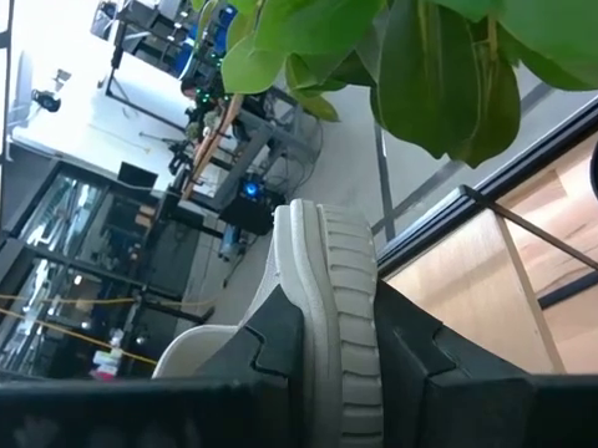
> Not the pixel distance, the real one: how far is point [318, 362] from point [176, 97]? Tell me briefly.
Straight line: 185.4 inches.
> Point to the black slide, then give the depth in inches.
No black slide in view, so I can't say.
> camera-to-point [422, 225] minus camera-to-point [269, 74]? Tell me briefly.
Roughly 15.1 inches.
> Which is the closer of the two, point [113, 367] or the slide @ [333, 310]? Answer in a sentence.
That's the slide @ [333, 310].
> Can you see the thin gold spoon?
No.
